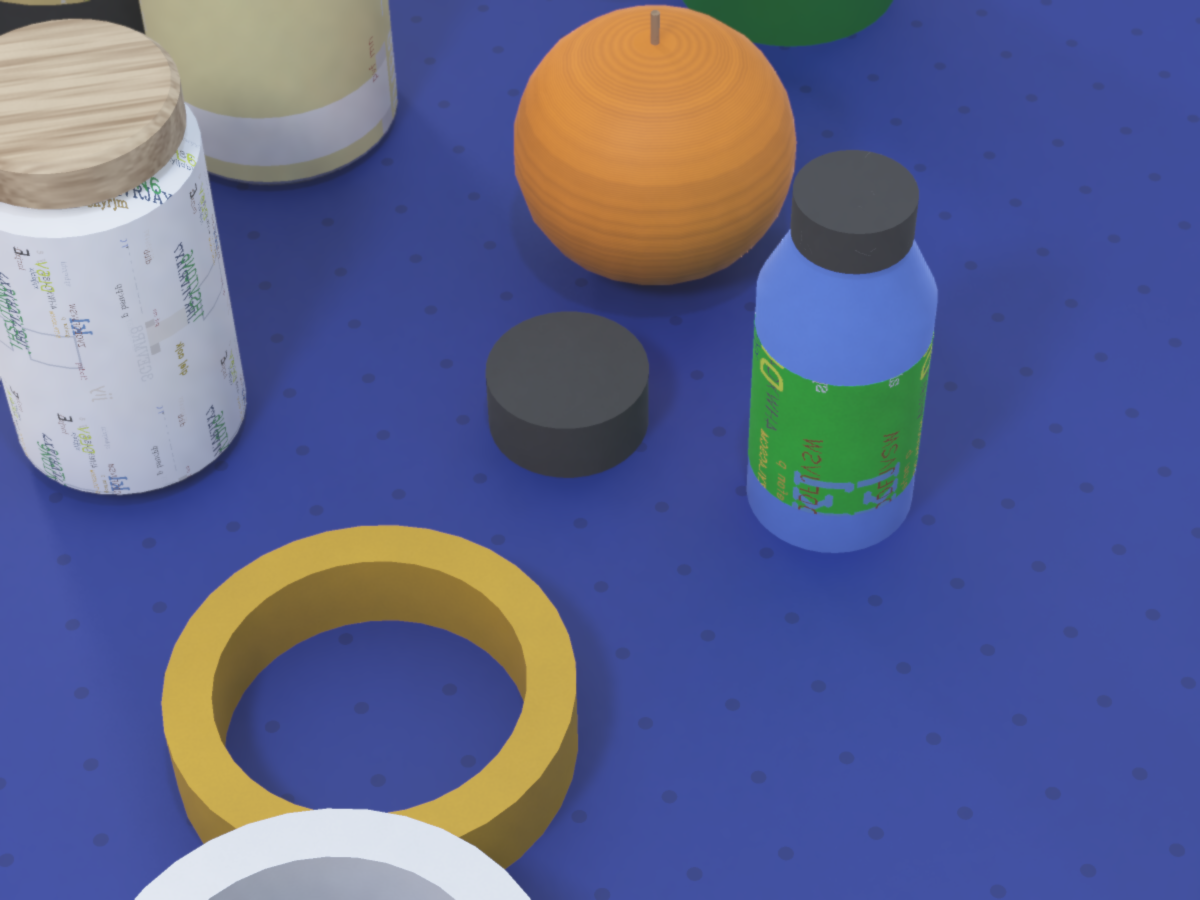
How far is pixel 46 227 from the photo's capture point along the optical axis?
572 mm

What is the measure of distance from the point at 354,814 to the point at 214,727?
61 mm

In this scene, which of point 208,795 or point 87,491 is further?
point 87,491

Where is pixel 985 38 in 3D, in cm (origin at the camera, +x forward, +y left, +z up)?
(77.8, -12.6, 13.4)

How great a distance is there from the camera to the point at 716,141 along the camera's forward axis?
650mm

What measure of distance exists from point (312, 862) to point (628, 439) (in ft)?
0.583

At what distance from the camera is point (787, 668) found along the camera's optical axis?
23.90 inches

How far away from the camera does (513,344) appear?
65.8 cm

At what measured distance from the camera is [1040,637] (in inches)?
24.13

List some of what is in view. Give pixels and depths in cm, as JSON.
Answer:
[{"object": "cap", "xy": [568, 394], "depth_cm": 64.5}]

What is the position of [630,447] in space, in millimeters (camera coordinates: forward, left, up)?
(654, -8, 1)

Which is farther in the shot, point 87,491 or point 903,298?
point 87,491

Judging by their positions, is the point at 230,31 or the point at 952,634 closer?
the point at 952,634

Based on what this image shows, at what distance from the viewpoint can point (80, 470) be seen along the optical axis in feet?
2.087

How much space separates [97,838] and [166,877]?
0.070 m

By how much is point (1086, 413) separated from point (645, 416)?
12.3cm

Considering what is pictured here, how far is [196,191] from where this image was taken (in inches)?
23.37

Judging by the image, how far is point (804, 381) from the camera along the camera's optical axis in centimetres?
58.8
